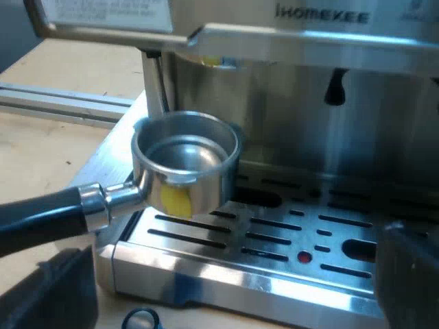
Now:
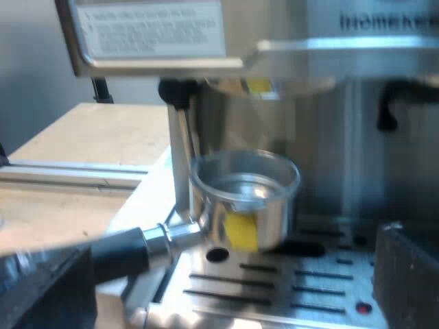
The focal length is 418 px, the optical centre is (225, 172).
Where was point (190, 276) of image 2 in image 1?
[156, 217]
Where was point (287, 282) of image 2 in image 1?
[242, 229]
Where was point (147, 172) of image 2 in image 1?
[129, 105]
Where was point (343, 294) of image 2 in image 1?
[289, 243]
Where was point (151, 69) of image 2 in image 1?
[103, 37]
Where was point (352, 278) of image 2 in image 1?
[299, 229]
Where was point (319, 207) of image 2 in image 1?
[284, 159]
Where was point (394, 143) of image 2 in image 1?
[355, 106]
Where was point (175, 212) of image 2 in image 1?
hidden
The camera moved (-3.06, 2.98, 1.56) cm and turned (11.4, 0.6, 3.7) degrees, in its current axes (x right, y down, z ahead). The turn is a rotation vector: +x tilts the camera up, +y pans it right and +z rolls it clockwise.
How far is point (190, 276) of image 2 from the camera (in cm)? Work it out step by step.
Same point in image 1: (156, 217)
Lens distortion: small
Without the rotation = (156, 217) rotated by (-11.4, -0.6, -3.7) degrees = (154, 309)
Parallax in x = 154 - 190 = -36 px
Pixels from centre = 154 - 225 = -71 px
Depth = (focal length * move right - pixels from centre * move ahead) / parallax = (418 * (-3.06) - (-71) * 1.56) / (-36) = (-1279.08 - (-110.76)) / (-36) = -1168.32 / (-36) = 32.5 cm
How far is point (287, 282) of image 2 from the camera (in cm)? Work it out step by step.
Same point in image 1: (242, 229)
Lens distortion: small
Without the rotation = (242, 229) rotated by (-11.4, -0.6, -3.7) degrees = (245, 316)
Parallax in x = 245 - 287 = -42 px
Pixels from centre = 245 - 225 = 20 px
Depth = (focal length * move right - pixels from centre * move ahead) / parallax = (418 * (-3.06) - 20 * 1.56) / (-42) = (-1279.08 - 31.2) / (-42) = -1310.28 / (-42) = 31.2 cm
